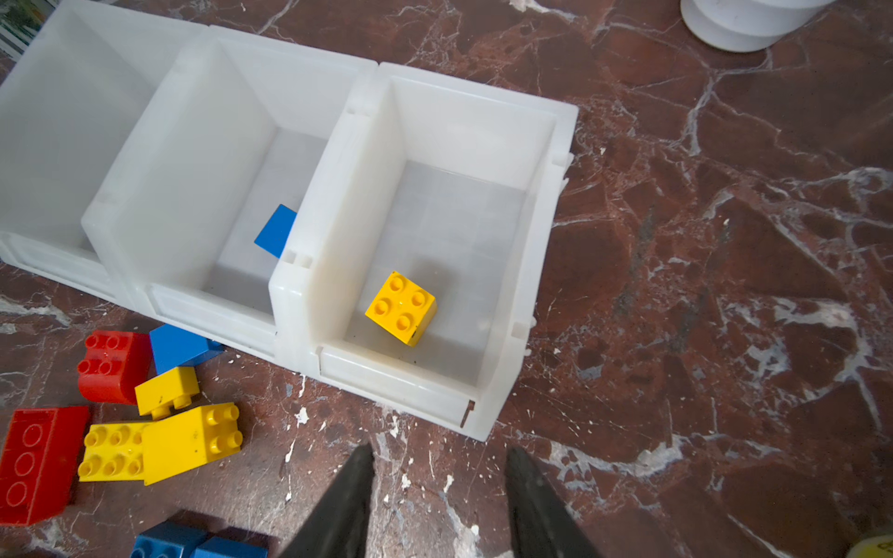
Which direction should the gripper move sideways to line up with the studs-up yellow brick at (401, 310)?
left

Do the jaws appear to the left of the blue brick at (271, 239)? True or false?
false

